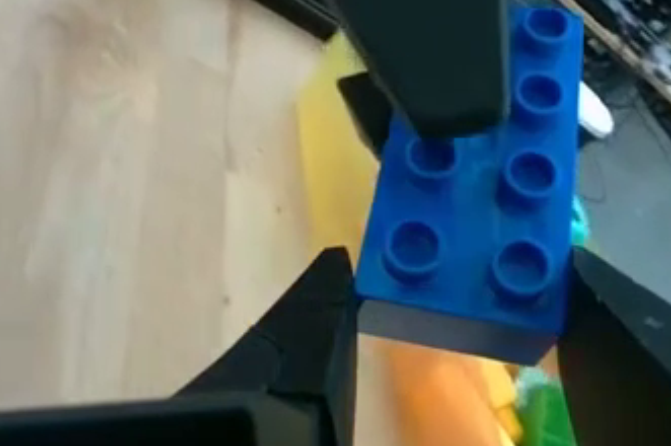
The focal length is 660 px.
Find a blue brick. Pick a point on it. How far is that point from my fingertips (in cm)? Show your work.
Where the fingertips would meet: at (457, 278), depth ~ 10.9 cm
Blue brick: at (463, 266), depth ~ 9.9 cm
Ahead = object depth - fingertip depth = 9.9 - 10.9 = -1.0 cm
Right of the fingertips ~ 0.0 cm
Down from the fingertips ~ -0.3 cm
Total distance = sqrt(ahead**2 + right**2 + down**2) = sqrt((-1.0)**2 + 0.0**2 + (-0.3)**2) = 1.0 cm
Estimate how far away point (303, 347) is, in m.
0.072
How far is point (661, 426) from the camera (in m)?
0.068
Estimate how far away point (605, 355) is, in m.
0.081
